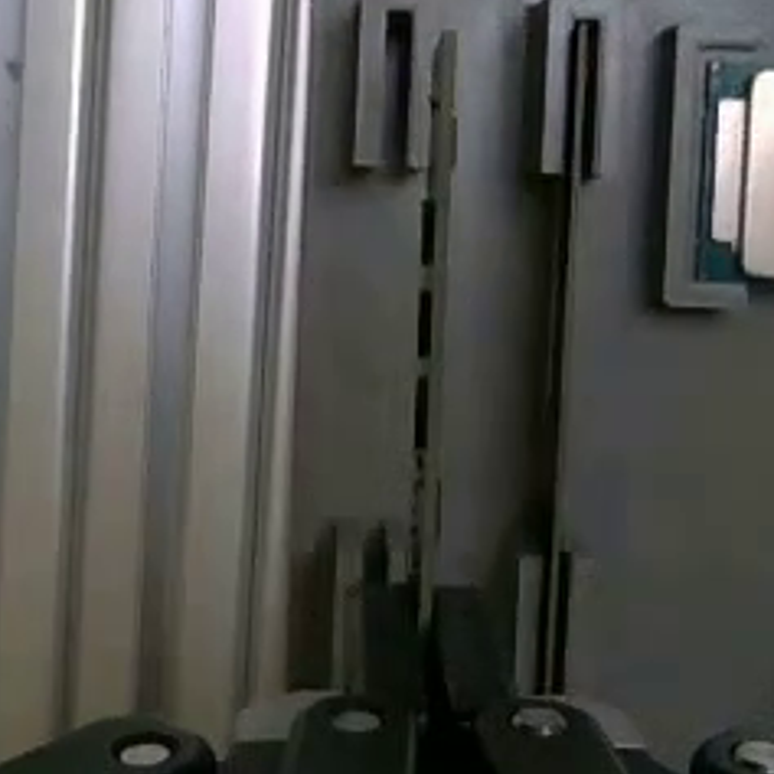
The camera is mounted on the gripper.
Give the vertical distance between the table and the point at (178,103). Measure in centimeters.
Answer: Approximately 0.0 cm.
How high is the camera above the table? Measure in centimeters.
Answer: Approximately 27.7 cm.
